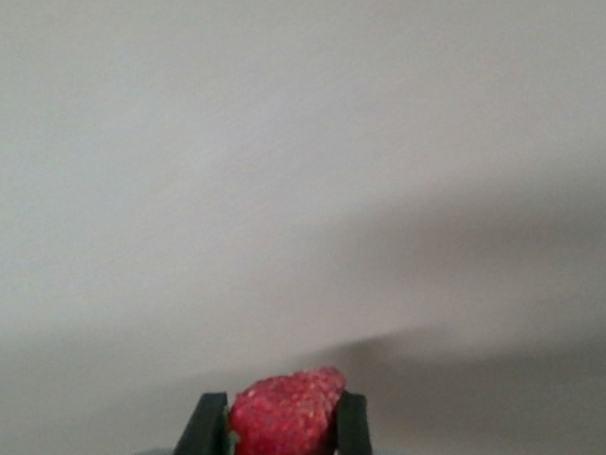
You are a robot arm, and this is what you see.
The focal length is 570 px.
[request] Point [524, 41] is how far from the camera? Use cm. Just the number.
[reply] 19.1
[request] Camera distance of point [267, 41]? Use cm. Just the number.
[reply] 20.7
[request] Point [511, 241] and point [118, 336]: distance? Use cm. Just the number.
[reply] 15.5
